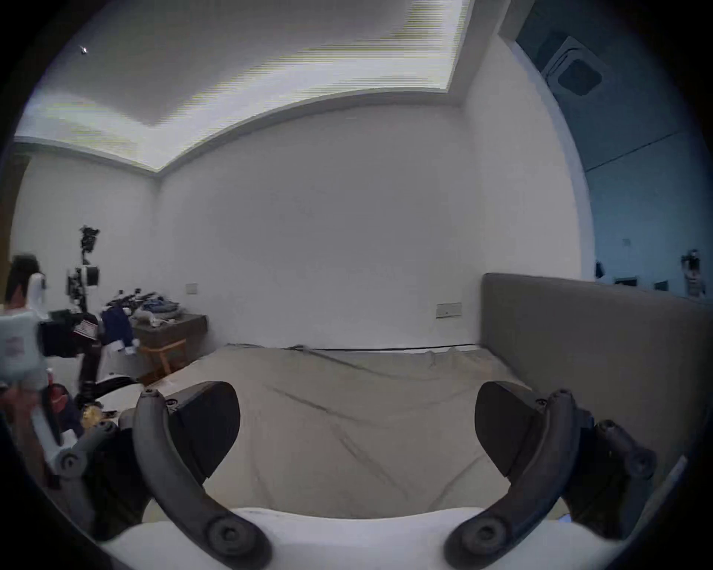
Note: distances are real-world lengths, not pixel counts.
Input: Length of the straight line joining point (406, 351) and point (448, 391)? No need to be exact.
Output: 0.6 meters
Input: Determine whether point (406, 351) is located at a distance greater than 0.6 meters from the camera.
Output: yes
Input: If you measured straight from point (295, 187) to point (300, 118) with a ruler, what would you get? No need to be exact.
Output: 0.7 meters
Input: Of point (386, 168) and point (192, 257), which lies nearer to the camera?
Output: point (386, 168)
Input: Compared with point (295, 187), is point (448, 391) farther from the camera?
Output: no
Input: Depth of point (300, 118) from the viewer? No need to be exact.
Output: 1.4 meters
